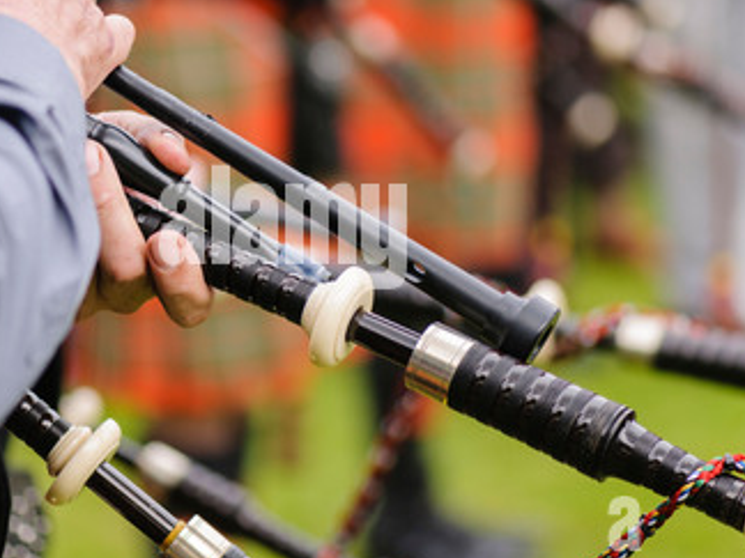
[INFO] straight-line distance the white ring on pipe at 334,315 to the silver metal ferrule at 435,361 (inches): 2.1
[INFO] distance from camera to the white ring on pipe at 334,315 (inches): 37.9
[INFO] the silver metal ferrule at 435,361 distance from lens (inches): 37.7
